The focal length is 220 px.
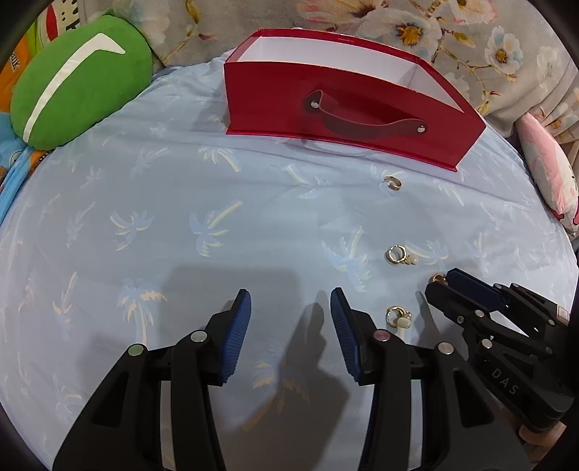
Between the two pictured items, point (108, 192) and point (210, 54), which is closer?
point (108, 192)

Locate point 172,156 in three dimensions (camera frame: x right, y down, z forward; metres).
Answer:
(-0.126, -0.085, 0.206)

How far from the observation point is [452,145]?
0.718 ft

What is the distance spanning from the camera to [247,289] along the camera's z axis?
139 mm

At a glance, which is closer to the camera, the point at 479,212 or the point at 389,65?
the point at 479,212

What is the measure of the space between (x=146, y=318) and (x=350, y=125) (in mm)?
231

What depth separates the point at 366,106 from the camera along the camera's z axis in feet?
0.652

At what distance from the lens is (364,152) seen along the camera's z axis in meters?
0.238

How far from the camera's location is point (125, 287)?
0.126 m

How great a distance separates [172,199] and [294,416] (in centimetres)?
18.8

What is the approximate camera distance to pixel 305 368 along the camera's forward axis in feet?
0.372

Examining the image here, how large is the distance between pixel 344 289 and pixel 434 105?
0.220m

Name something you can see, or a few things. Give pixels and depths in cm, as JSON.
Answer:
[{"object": "pale blue palm-print sheet", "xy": [181, 225], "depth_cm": 16.1}]

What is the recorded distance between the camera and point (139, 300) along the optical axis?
123 millimetres

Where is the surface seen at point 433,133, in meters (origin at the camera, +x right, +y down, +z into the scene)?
(0.176, -0.124, 0.211)

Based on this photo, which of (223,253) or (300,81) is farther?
(300,81)

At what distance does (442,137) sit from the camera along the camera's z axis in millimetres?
213

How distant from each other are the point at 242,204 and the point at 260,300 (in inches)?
3.17
